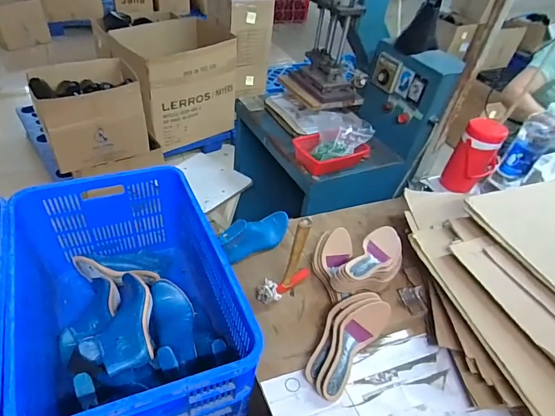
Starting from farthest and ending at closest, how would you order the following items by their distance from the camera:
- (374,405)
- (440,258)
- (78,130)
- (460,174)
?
1. (78,130)
2. (460,174)
3. (440,258)
4. (374,405)

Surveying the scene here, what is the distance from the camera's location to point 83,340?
0.785 metres

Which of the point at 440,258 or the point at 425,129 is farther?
the point at 425,129

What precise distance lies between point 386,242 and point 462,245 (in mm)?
168

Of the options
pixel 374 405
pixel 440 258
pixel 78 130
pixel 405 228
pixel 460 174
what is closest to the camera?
pixel 374 405

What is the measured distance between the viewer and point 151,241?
3.738 ft

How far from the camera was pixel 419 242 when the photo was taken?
0.969 meters

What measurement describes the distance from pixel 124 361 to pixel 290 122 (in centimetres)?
102.9

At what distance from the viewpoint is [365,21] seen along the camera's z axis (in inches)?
58.01

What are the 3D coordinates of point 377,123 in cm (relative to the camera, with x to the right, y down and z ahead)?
(36.4, -30.7, 149.0)

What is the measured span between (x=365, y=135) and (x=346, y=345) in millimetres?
642

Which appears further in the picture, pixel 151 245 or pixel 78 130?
pixel 78 130

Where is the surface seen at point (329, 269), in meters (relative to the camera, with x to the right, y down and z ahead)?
(0.127, 0.157, 0.945)

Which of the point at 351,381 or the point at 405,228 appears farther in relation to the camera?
the point at 405,228

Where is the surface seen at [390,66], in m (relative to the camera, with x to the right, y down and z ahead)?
(0.375, -0.469, 1.378)

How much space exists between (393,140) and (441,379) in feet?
2.879

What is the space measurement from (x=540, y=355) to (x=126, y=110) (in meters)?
1.859

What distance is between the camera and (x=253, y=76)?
283.0 centimetres

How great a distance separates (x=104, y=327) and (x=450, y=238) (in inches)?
33.66

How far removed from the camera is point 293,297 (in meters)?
0.932

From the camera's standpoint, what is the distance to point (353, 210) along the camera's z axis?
1.234 meters

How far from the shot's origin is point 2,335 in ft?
1.938

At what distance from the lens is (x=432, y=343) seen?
0.866 m
